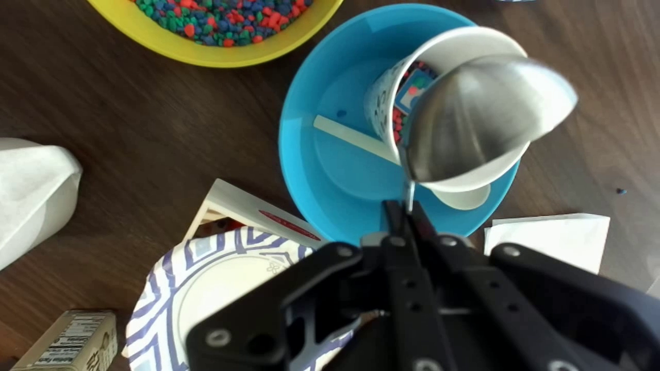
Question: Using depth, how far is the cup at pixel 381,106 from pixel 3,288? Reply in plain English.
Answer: Around 33.1 centimetres.

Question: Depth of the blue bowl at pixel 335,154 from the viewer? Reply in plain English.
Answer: Looks like 31.3 centimetres.

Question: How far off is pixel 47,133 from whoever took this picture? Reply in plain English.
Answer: Maybe 28.1 centimetres.

